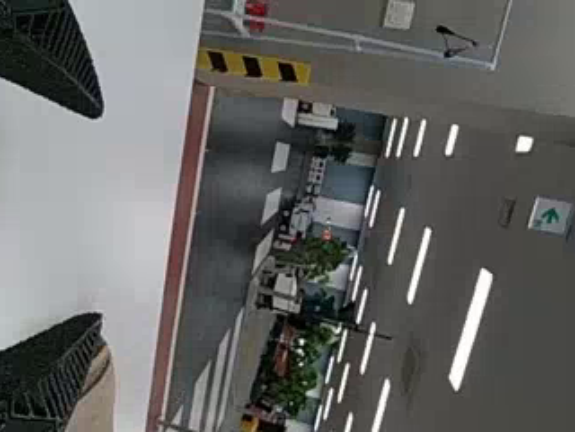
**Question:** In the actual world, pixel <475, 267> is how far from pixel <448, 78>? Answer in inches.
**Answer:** 116.2 inches

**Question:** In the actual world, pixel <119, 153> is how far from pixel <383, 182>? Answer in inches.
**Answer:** 477.6 inches

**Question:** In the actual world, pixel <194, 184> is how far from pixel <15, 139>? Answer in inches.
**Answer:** 116.3 inches

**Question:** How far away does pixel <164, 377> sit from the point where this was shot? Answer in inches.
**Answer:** 129.8 inches

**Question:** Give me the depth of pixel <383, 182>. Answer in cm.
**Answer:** 1207.3 centimetres

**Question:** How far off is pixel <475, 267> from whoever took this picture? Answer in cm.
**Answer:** 428.1 centimetres

